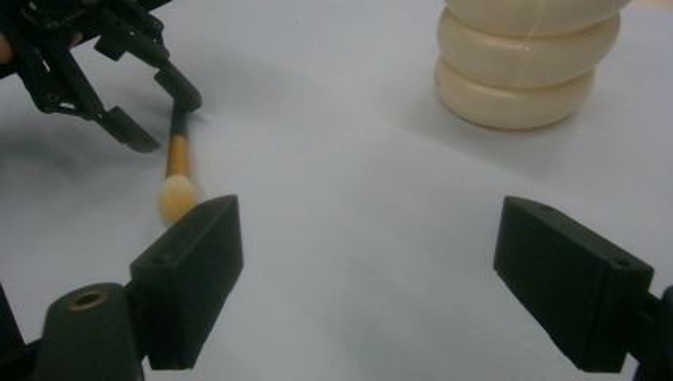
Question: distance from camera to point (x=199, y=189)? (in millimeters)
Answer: around 244 millimeters

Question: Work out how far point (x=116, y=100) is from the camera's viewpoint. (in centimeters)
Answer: around 33.6 centimeters

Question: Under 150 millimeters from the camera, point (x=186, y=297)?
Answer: yes

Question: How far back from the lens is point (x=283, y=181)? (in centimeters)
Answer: around 23.7 centimeters

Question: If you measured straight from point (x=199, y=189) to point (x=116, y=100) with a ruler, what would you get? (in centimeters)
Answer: around 17.4 centimeters

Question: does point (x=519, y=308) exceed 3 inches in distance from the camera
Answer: yes

